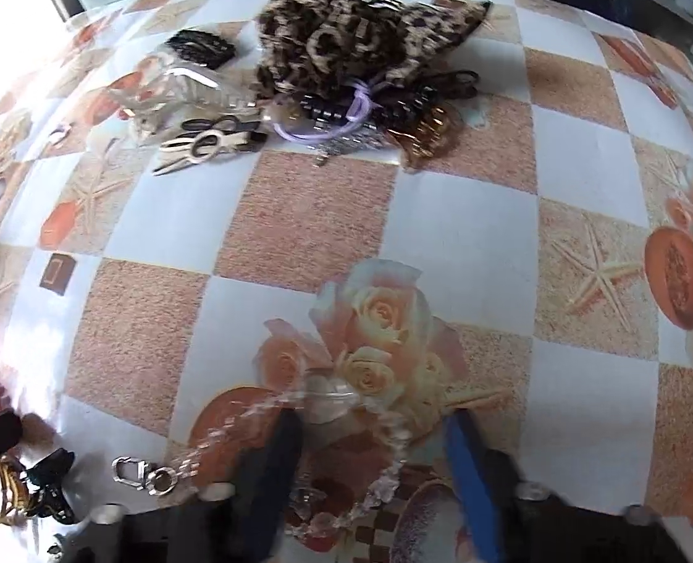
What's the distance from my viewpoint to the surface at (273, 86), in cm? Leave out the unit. 16.8
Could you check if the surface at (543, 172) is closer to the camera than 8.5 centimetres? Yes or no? No.
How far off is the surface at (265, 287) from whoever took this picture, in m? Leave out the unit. 0.144
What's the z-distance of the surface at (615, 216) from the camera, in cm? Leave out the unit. 14.6
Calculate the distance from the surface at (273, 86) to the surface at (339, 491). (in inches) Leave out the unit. 7.0
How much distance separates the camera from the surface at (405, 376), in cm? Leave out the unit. 12.8
